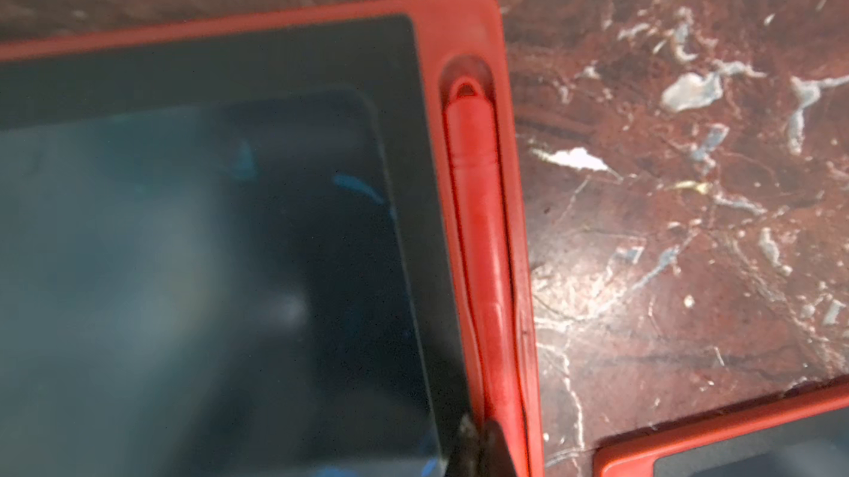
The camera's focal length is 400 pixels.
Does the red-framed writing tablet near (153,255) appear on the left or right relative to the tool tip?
Left.

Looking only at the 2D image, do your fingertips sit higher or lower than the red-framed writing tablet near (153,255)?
Lower.

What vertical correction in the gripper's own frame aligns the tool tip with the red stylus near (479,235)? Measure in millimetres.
46 mm up.

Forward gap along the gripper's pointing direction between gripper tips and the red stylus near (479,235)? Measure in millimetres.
9 mm.

